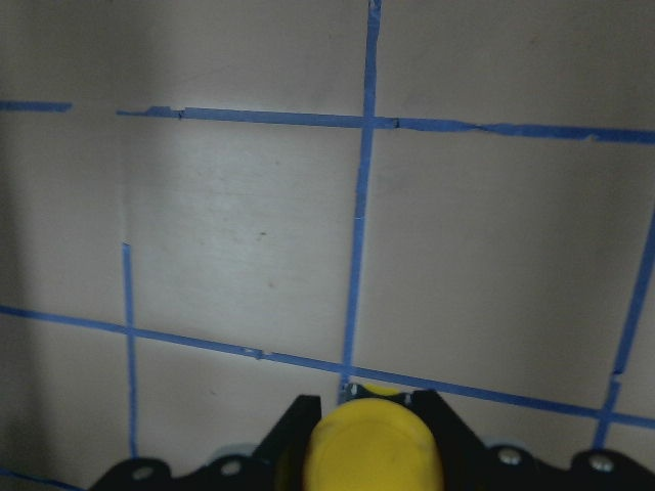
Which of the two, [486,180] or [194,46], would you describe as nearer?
[486,180]

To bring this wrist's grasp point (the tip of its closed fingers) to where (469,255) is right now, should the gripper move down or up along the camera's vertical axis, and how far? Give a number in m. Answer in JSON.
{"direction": "up", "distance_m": 0.049}

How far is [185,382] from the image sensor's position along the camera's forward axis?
0.534 metres

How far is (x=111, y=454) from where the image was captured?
1.939 feet

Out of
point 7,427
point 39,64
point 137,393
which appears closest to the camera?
point 39,64

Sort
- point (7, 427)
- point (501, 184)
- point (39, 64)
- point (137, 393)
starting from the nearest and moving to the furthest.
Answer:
point (501, 184) < point (39, 64) < point (137, 393) < point (7, 427)

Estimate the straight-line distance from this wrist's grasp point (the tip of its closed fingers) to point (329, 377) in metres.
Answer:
0.337

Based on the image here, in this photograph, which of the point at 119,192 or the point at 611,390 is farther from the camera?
the point at 119,192

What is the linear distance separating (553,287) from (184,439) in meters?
0.434

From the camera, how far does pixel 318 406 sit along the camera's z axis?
0.490 feet

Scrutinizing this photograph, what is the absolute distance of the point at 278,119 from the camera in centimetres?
43.2

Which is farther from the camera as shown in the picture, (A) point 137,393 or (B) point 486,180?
(A) point 137,393

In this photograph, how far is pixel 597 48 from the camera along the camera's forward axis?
35.8cm

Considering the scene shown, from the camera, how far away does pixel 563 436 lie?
442mm

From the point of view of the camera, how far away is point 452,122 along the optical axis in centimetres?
39.7

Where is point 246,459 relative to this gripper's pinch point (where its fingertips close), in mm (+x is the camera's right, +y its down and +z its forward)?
(-31, -7, -48)

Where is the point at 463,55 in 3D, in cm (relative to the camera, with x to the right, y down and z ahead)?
(10.7, -15.3, 38.2)

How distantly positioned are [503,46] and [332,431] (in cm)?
34.8

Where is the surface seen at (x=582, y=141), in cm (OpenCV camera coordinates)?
(20.1, -8.2, 37.7)

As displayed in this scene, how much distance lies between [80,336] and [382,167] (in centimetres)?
40.3

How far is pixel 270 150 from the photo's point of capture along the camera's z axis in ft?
1.449

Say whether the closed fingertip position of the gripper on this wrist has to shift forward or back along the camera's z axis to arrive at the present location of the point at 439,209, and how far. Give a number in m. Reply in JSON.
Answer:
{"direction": "forward", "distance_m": 0.258}

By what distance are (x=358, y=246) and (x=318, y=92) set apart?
0.142 meters

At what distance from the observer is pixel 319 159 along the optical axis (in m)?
0.432

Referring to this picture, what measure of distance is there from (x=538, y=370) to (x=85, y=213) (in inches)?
18.96

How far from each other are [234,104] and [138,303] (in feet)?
0.798

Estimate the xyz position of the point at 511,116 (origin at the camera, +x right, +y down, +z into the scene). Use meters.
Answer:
(0.147, -0.105, 0.385)
